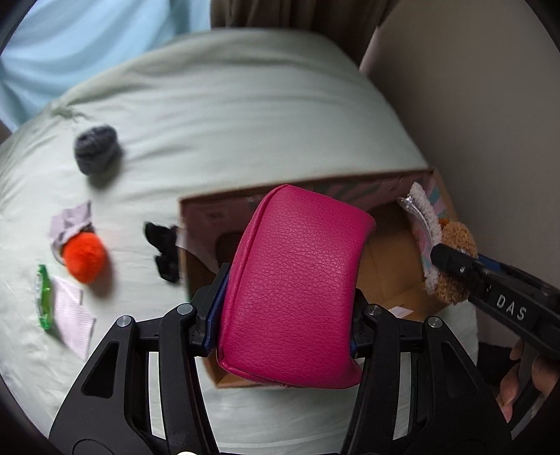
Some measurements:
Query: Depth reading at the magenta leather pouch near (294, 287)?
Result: 8.2 cm
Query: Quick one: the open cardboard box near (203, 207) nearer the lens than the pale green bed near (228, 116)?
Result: yep
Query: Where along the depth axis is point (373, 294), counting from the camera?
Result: 26.0 cm
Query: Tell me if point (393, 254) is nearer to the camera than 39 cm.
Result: yep
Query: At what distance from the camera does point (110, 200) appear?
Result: 26.8 cm
